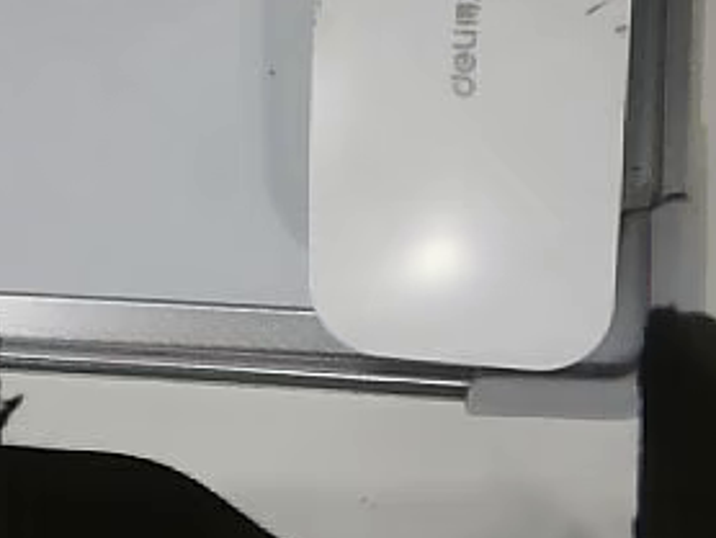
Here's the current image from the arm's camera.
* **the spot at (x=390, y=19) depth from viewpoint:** 253 mm.
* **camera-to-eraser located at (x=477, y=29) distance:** 247 mm.
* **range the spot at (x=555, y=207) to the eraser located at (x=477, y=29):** 38 mm.
